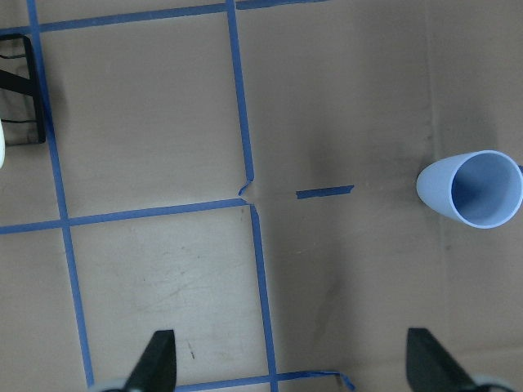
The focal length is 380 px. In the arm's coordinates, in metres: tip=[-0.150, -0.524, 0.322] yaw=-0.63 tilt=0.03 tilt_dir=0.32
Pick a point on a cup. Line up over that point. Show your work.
Cup: at (475, 188)
Where the gripper would land: (269, 221)
Error right in the picture ≈ 0.245 m
Error up in the picture ≈ 0.042 m
Picture right, in the arm's axes = (cos(yaw), sin(yaw)) = (cos(-0.63), sin(-0.63)) = (0.808, -0.589)
Picture up, in the arm's axes = (-sin(yaw), cos(yaw)) = (0.589, 0.808)
Move = error right × picture right + error up × picture up = 0.245 × (0.808, -0.589) + 0.042 × (0.589, 0.808) = (0.223, -0.110) m
Goal = tip + move = (-0.150, -0.524) + (0.223, -0.110) = (0.073, -0.634) m
Distance to move = √(0.223² + (-0.110)²) = 0.249 m
Already lined up (within 0.02 m)? 0.249 ≥ 0.02, so no
